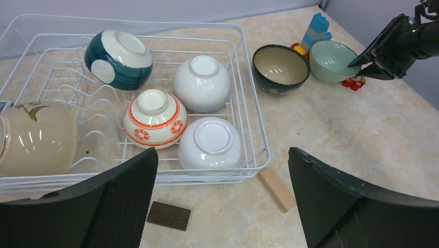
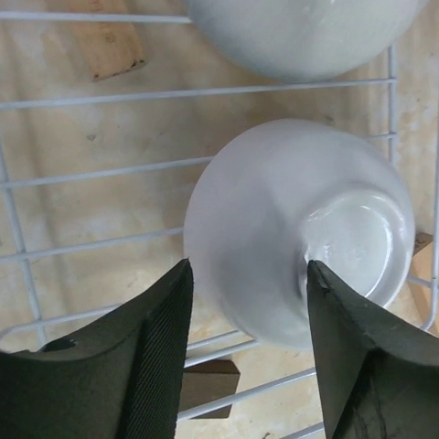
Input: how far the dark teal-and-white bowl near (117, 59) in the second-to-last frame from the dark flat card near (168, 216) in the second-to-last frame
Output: approximately 26.1 cm
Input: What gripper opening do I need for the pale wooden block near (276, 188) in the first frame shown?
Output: approximately 3.1 cm
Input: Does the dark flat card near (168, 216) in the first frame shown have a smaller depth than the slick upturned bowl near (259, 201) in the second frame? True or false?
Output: false
